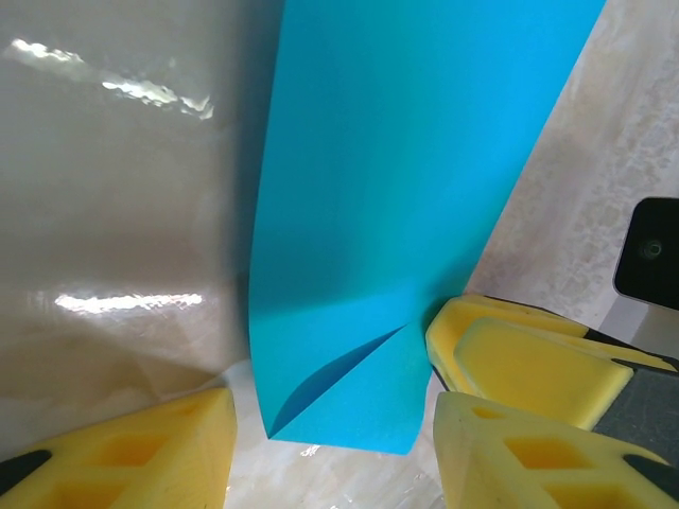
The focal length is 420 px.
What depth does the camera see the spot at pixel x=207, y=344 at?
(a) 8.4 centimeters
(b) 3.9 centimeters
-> a
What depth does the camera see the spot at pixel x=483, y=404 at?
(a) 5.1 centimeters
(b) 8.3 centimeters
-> b
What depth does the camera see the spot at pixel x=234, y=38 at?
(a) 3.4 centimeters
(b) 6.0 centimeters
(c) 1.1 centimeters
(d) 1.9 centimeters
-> b
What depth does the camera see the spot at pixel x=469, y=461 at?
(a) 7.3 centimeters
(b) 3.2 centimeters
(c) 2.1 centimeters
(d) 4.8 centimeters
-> a
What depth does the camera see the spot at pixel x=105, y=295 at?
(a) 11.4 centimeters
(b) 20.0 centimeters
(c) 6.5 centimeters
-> c
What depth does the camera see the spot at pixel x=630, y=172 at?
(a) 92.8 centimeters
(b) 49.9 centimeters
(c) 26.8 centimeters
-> c
